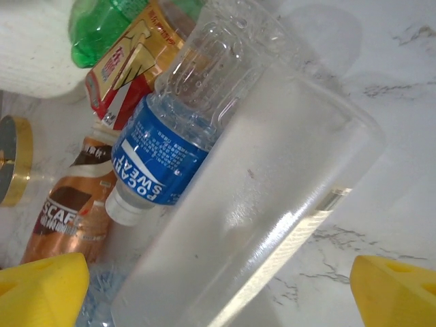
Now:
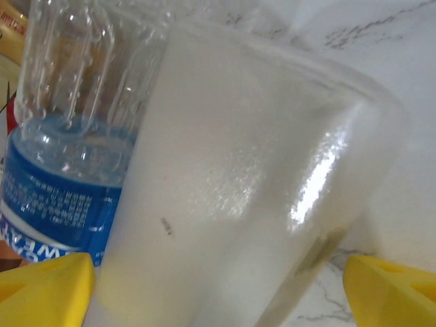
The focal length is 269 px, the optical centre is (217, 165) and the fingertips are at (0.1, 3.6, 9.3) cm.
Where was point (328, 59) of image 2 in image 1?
[354, 103]
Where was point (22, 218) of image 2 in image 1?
[137, 154]
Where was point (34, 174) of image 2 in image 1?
[157, 127]
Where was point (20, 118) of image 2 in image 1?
[159, 90]
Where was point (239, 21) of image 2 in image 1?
[309, 63]
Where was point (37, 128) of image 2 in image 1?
[173, 99]
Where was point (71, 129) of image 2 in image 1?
[193, 105]
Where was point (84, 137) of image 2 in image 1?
[199, 112]
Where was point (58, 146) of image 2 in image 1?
[179, 113]
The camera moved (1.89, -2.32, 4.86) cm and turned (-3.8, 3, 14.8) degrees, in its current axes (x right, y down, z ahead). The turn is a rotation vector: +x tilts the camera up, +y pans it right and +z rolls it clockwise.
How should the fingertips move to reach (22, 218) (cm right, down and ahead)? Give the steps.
In image 1: (137, 154)
Lens distortion: small
With the camera's turn undone = (137, 154) rotated by (3.8, -3, -14.8) degrees = (119, 159)
Shift in x = 119 - 22 = 97 px
Pixels from centre = 119 - 217 = -98 px
Depth = (focal length * move right - pixels from centre * move ahead) / shift = (269 * 1.89 - (-98) * 4.86) / 97 = (508.41 - (-476.28)) / 97 = 984.69 / 97 = 10.2 cm
Right of the camera = (x - centre x) * depth / focal length = (22 - 217) * 10.2 / 269 = -7.4 cm
Down from the camera = (y - centre y) * depth / focal length = (218 - 165) * 10.2 / 269 = 2.0 cm
Offset = (right, down, depth) - fingertips = (-7.4, 2.0, 10.2) - (0.1, 3.6, 9.3) = (-7.5, -1.6, 0.9) cm
Between the fingers? no
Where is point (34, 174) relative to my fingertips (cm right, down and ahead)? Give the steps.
In image 1: (157, 127)
Lens distortion: small
With the camera's turn undone = (157, 127) rotated by (3.8, -3, -14.8) degrees = (131, 127)
Shift in x = 131 - 34 = 97 px
Pixels from centre = 131 - 217 = -86 px
Depth = (focal length * move right - pixels from centre * move ahead) / shift = (269 * 1.89 - (-86) * 4.86) / 97 = (508.41 - (-417.96)) / 97 = 926.37 / 97 = 9.6 cm
Right of the camera = (x - centre x) * depth / focal length = (34 - 217) * 9.6 / 269 = -6.5 cm
Down from the camera = (y - centre y) * depth / focal length = (174 - 165) * 9.6 / 269 = 0.3 cm
Offset = (right, down, depth) - fingertips = (-6.5, 0.3, 9.6) - (0.1, 3.6, 9.3) = (-6.6, -3.3, 0.3) cm
Between the fingers? no
